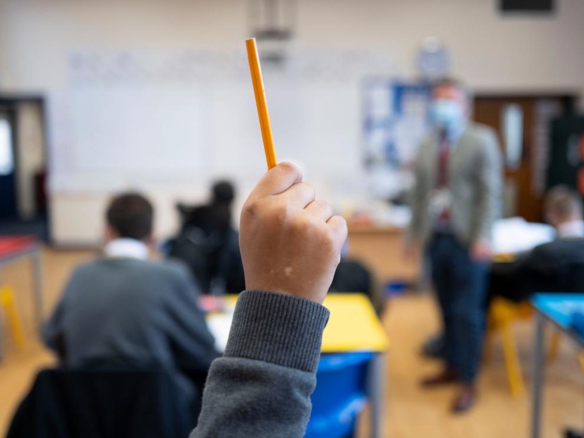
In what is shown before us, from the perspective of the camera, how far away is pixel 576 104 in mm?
7012

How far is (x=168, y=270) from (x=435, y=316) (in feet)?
10.5

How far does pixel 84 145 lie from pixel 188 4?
2.11m

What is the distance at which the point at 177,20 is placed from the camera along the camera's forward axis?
693 centimetres

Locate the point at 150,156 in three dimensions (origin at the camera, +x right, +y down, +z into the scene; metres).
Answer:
(-1.73, -0.77, 7.04)

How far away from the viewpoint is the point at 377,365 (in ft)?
6.42

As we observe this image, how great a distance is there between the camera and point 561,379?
3278 mm

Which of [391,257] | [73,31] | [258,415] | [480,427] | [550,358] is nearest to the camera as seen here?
[258,415]

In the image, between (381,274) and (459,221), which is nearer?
(459,221)

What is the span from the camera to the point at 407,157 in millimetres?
7025

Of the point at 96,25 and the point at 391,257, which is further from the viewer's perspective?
the point at 96,25

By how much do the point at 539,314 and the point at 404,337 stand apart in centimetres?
196

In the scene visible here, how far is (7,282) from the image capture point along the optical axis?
5.53 m

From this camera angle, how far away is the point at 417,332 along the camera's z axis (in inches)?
163

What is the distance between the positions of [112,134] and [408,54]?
368 cm

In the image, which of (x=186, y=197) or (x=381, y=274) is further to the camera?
(x=186, y=197)

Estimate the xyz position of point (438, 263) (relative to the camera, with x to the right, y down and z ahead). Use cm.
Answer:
(74, 23, 294)

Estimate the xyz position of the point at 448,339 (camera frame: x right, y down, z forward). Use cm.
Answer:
(82, 63, 307)

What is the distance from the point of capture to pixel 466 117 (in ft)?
9.72

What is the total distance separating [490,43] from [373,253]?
3579mm

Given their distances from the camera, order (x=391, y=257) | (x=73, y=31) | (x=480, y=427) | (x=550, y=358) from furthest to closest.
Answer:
(x=73, y=31)
(x=391, y=257)
(x=550, y=358)
(x=480, y=427)

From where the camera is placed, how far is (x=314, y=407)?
1.71 meters

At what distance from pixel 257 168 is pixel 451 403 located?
4634 millimetres
